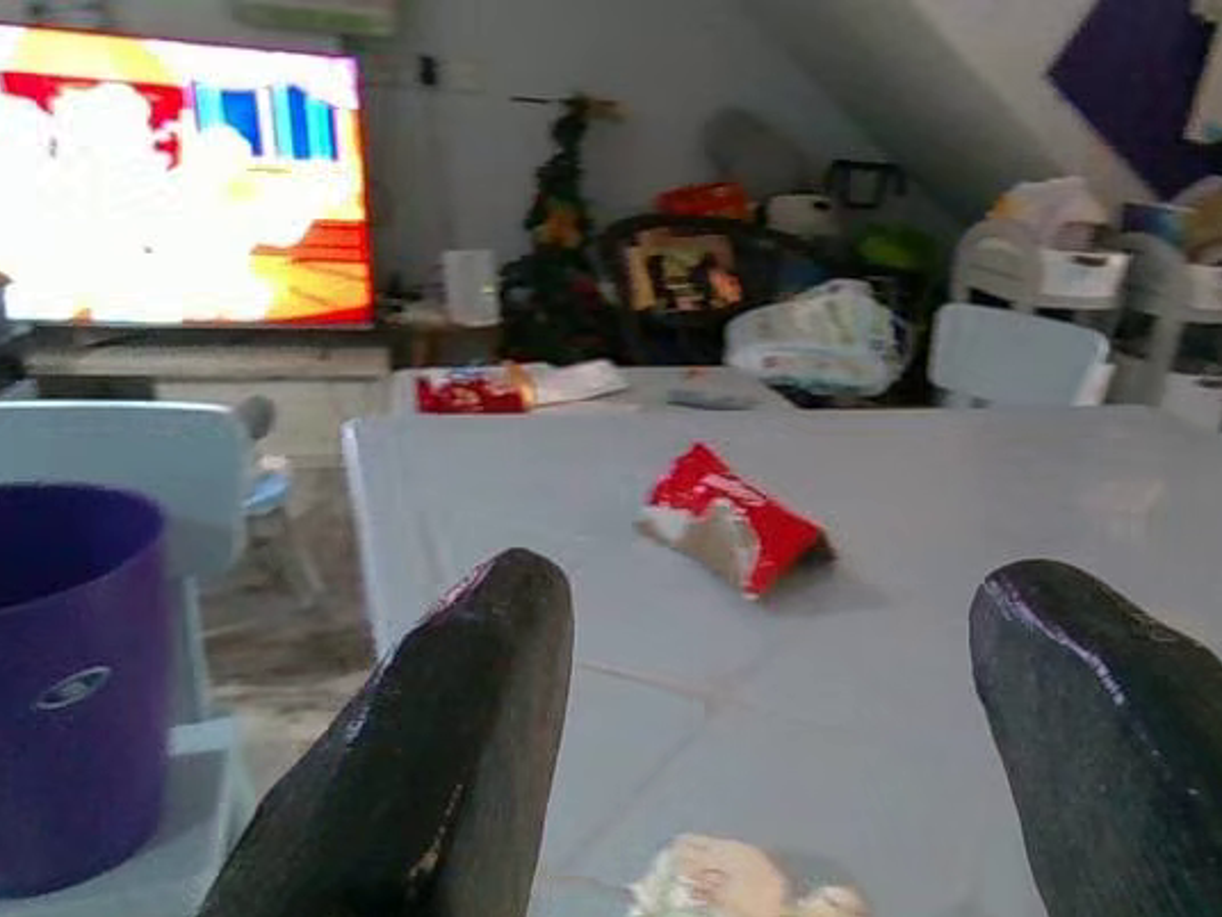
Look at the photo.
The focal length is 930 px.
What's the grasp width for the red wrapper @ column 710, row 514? Somewhere near 4.6 centimeters.
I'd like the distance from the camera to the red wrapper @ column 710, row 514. It's 47.7 centimeters away.
